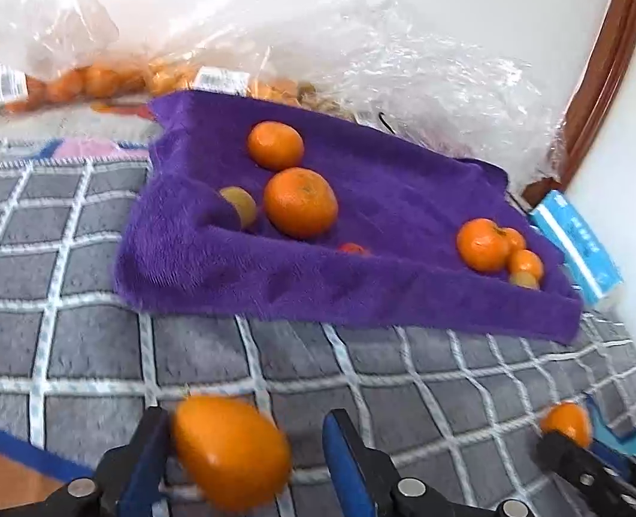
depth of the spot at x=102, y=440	9.2 cm.
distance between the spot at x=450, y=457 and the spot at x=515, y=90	33.7 cm.
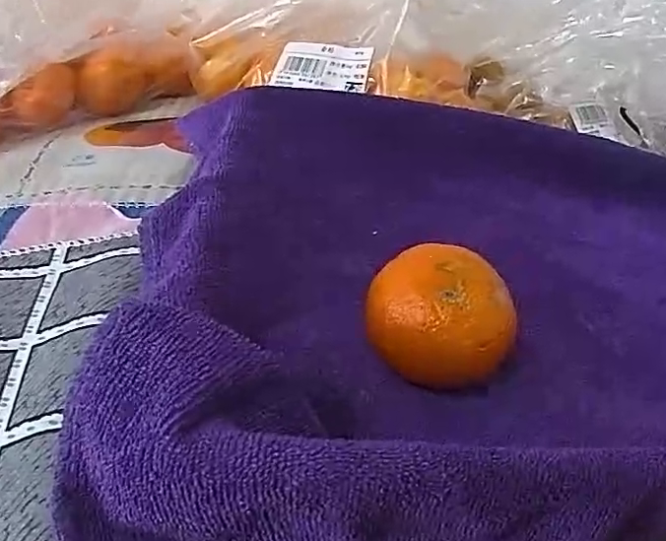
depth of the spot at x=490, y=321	15.6 cm.
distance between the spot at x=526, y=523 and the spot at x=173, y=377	7.6 cm.
